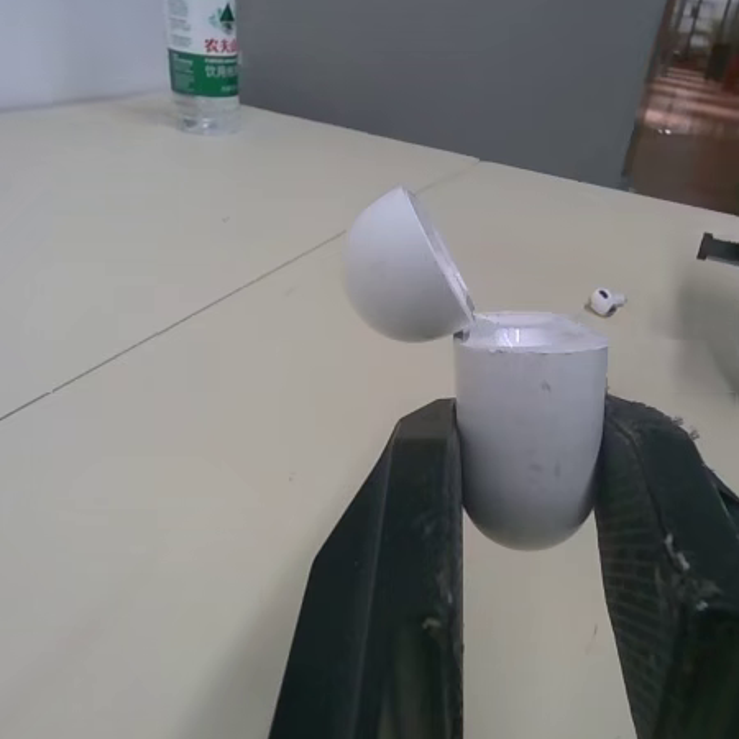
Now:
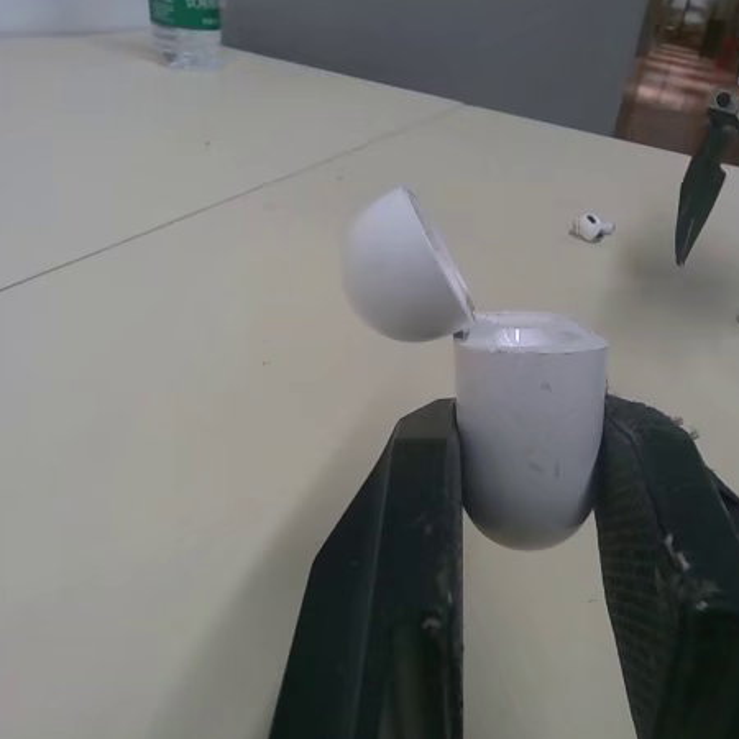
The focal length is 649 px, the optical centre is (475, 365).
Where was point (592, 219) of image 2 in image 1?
[604, 294]
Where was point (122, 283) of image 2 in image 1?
[152, 390]
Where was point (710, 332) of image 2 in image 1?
[726, 418]
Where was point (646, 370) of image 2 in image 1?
hidden
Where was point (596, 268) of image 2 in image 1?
[612, 348]
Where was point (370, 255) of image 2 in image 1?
moved
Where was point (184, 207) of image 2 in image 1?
[209, 298]
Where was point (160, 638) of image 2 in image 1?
out of view
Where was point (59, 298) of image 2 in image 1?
[93, 410]
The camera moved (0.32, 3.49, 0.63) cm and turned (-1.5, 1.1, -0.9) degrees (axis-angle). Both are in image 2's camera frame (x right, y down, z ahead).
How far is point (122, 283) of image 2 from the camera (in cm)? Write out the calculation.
In image 1: (152, 390)
Lens distortion: small
With the camera's turn undone = (152, 390) rotated by (1.5, -1.1, 0.9) degrees = (136, 368)
Disparity in y = 368 - 283 = 85 px
Pixels from centre = 368 - 365 = 3 px
Depth = (focal length * move down - pixels from centre * move ahead) / disparity = (649 * 3.49 - 3 * 0.63) / 85 = (2265.01 - 1.89) / 85 = 2263.12 / 85 = 26.6 cm
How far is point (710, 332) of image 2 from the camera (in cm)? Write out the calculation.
In image 1: (726, 418)
Lens distortion: small
With the camera's turn undone = (726, 418) rotated by (1.5, -1.1, 0.9) degrees = (711, 404)
Disparity in y = 404 - 332 = 72 px
Pixels from centre = 404 - 365 = 39 px
Depth = (focal length * move down - pixels from centre * move ahead) / disparity = (649 * 3.49 - 39 * 0.63) / 72 = (2265.01 - 24.57) / 72 = 2240.44 / 72 = 31.1 cm
